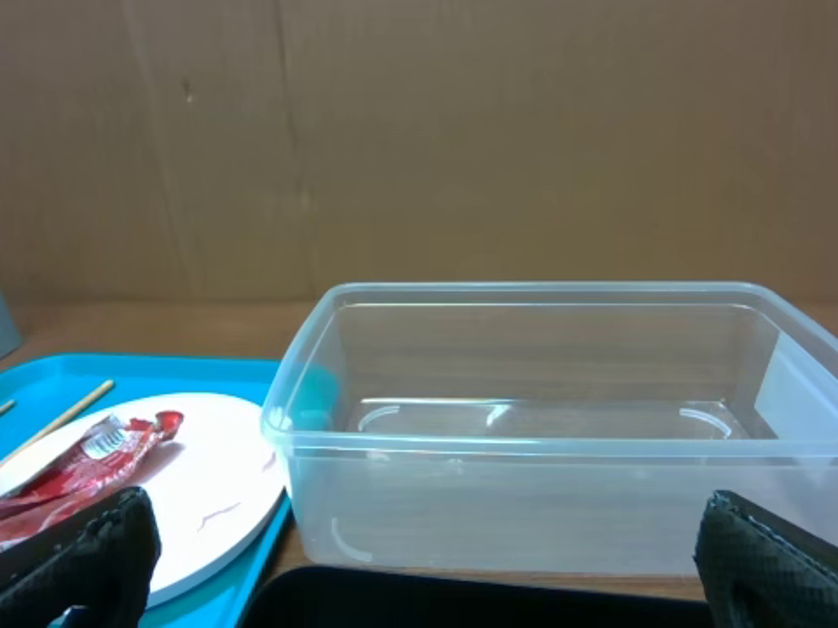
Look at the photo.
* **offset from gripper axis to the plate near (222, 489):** Left by 127 millimetres, then down by 176 millimetres
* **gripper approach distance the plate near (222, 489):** 201 millimetres
